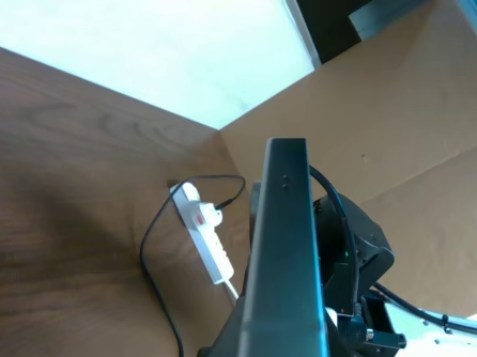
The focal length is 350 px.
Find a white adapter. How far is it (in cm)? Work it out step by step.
Position in the image: (202, 218)
Edges: (185, 183), (231, 276)
Size in pixels = √((231 - 185)² + (276 - 183)²) = 104 px
Actual size ≈ 20.5 cm
Depth = focal length · actual size / size in pixels = 350 · 20.5 / 104 = 69.0 cm
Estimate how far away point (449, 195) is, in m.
0.959
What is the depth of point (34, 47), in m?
0.485
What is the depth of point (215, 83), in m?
0.843
